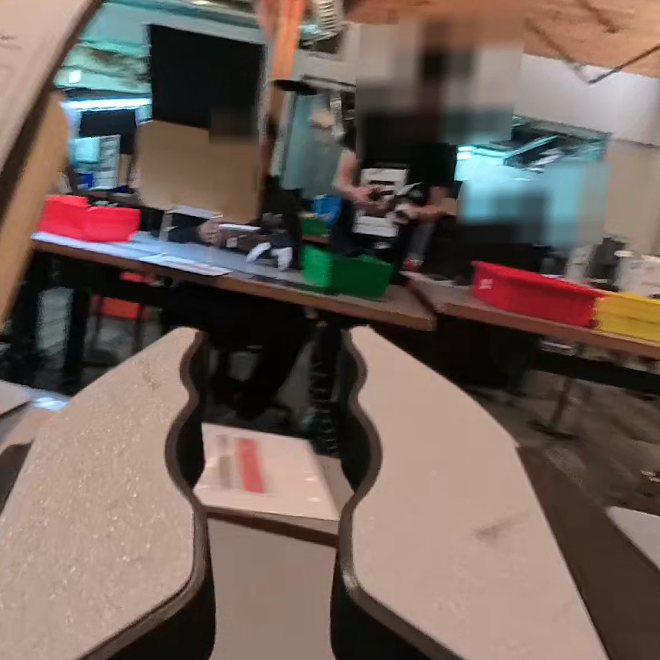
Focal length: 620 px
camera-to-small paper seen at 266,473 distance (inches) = 21.8
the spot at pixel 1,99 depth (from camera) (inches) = 17.9
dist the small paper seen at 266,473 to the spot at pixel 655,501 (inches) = 109.0
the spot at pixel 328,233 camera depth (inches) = 107.4
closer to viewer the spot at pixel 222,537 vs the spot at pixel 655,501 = spot at pixel 222,537
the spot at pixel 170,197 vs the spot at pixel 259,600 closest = spot at pixel 259,600
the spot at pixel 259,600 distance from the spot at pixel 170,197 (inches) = 57.4
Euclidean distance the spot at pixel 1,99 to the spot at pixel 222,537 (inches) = 14.4
